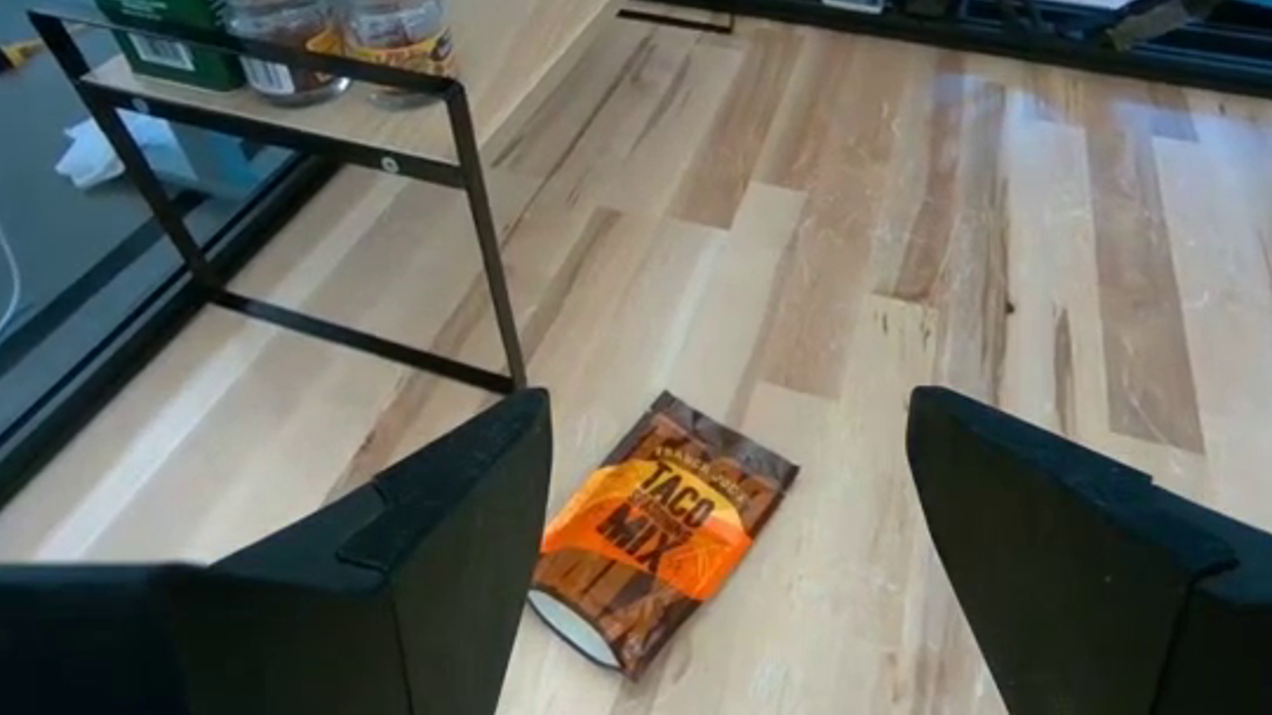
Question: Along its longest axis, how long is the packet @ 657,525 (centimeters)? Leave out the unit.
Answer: 12.6

